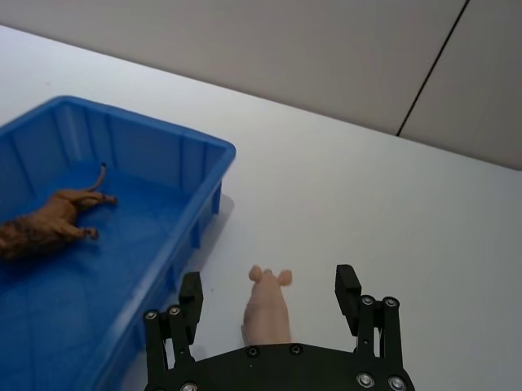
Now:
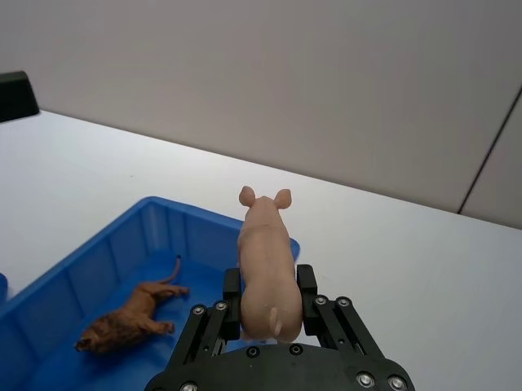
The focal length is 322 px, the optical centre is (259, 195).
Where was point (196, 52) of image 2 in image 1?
out of view
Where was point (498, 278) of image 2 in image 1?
[424, 192]
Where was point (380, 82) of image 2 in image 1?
out of view
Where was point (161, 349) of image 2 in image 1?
[85, 257]
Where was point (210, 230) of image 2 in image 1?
[137, 134]
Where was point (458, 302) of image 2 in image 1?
[387, 212]
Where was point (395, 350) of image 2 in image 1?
[327, 252]
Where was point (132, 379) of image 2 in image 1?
[50, 285]
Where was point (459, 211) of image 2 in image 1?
[398, 133]
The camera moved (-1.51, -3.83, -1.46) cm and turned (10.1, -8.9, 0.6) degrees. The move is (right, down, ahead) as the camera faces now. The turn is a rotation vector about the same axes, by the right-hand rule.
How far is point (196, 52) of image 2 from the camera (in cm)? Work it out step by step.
Same point in image 1: out of view, so can't triangulate
Depth ~ 53.6 cm
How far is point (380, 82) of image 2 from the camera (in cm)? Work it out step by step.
Same point in image 1: out of view, so can't triangulate
Depth ~ 45.4 cm
